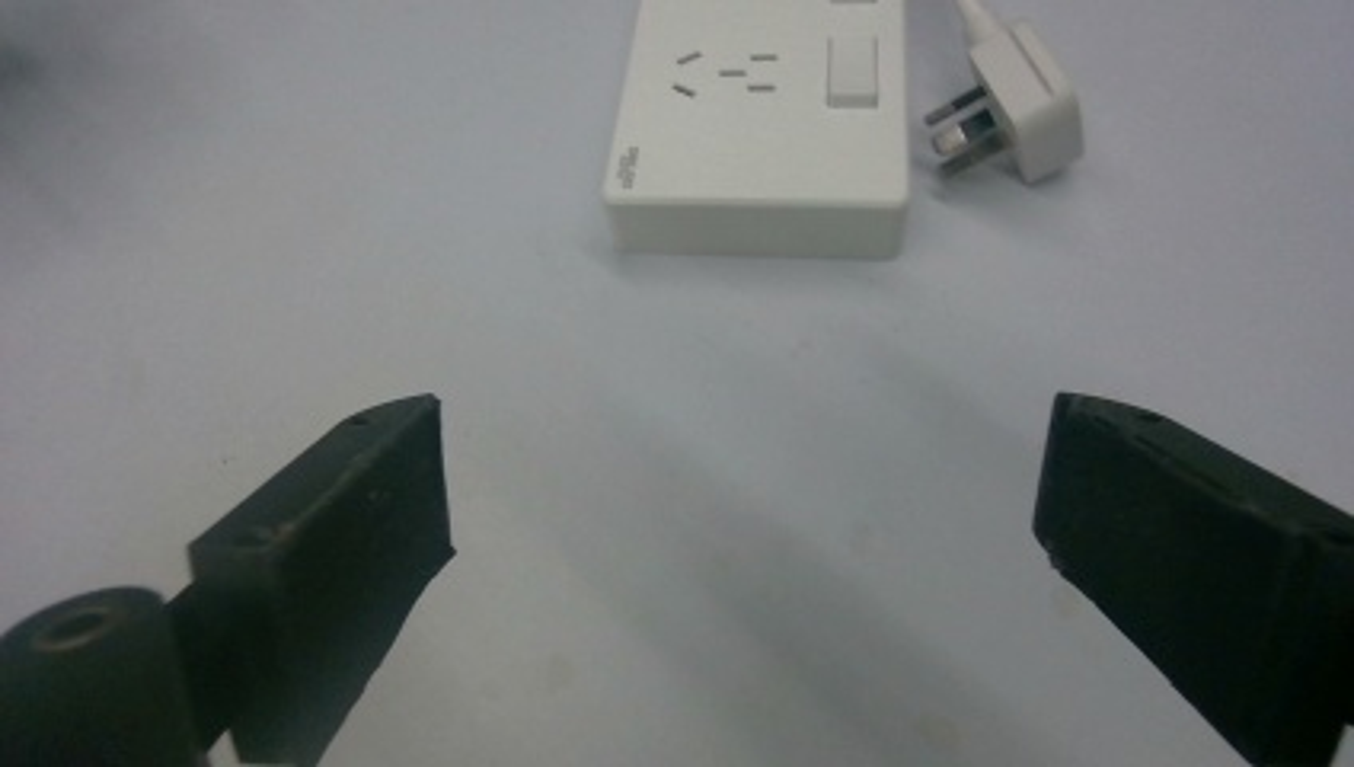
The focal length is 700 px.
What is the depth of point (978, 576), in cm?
16.6
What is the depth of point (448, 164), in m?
0.246
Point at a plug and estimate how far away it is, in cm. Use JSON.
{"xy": [1017, 116], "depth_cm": 18.4}
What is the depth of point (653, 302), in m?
0.210
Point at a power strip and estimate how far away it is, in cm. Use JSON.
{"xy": [758, 148], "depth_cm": 19.8}
